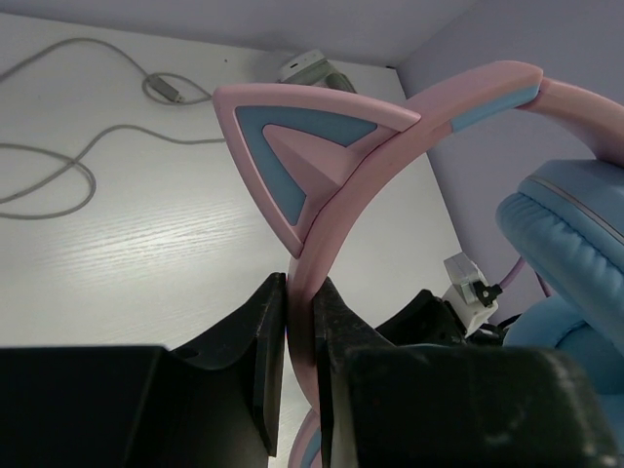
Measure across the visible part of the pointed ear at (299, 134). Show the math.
Real span ≈ 4.0 cm
Opposite edges: (242, 84), (347, 177)
Apparent span = √((347 - 242)² + (177 - 84)²) = 140 px
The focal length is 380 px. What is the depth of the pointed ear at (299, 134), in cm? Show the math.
Depth = focal length × real span / apparent span = 380 × 4.0 / 140 = 10.9 cm
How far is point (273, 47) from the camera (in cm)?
70.5
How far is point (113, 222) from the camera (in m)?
0.466
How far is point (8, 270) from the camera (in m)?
0.393
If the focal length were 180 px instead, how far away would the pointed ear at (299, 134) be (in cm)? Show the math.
Depth = focal length × real span / apparent span = 180 × 4.0 / 140 = 5.1 cm
